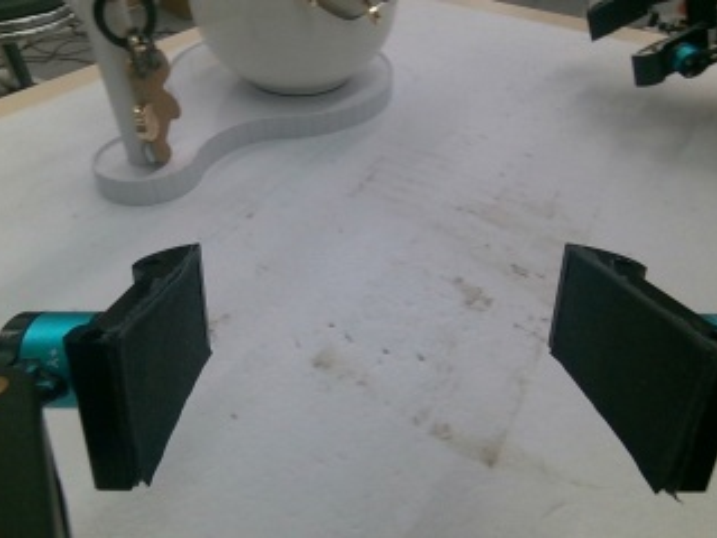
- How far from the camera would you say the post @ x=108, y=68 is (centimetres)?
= 22.3
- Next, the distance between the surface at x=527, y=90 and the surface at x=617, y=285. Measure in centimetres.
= 35.1
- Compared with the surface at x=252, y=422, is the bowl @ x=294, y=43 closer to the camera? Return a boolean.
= false
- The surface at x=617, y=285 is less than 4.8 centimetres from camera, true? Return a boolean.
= false
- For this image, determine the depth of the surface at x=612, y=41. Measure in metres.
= 0.493
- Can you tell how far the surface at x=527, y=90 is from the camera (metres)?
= 0.395
